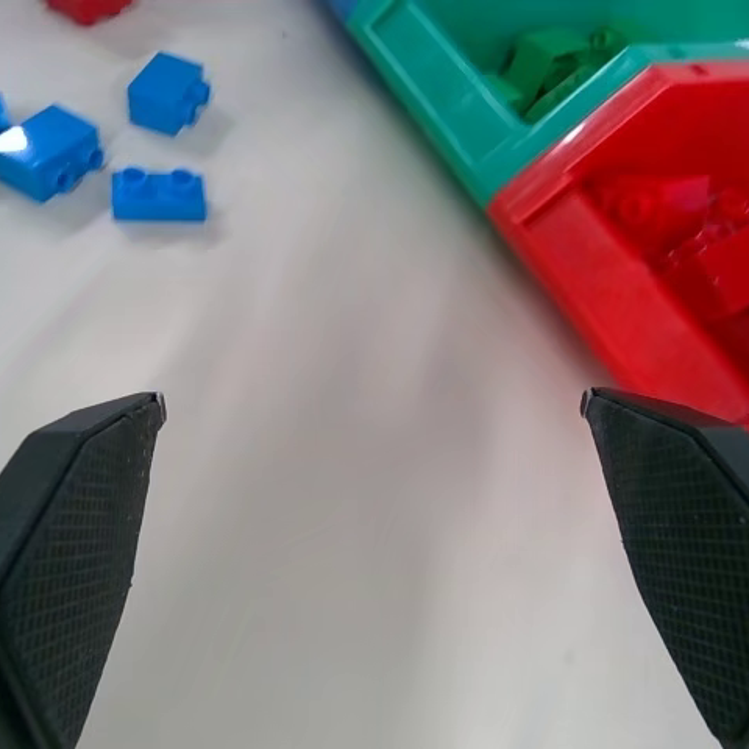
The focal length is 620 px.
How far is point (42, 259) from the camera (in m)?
0.200
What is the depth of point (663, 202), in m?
0.200
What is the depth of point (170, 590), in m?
0.146
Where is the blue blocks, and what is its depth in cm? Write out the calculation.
Location: (161, 195)
Edge pixels: (111, 193), (204, 196)
Size in the image = √((204 − 111)² + (196 − 193)²) = 93 px
Physical size ≈ 3.1 cm
Depth = focal length × physical size / size in the image = 620 × 3.1 / 93 = 20.7 cm
